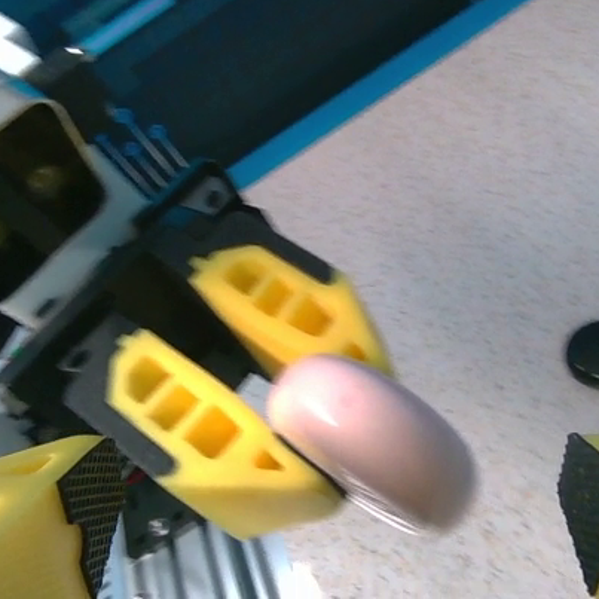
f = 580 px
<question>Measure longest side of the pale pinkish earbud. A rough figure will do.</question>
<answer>0.05 meters</answer>
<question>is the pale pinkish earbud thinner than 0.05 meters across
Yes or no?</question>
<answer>Yes</answer>
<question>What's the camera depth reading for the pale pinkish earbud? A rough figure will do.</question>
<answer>0.11 meters</answer>
